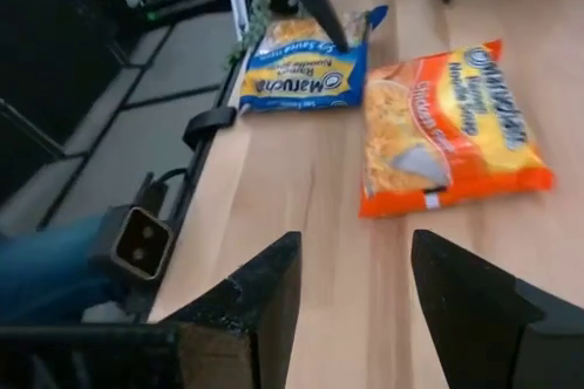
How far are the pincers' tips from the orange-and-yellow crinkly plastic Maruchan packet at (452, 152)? 14.6 centimetres
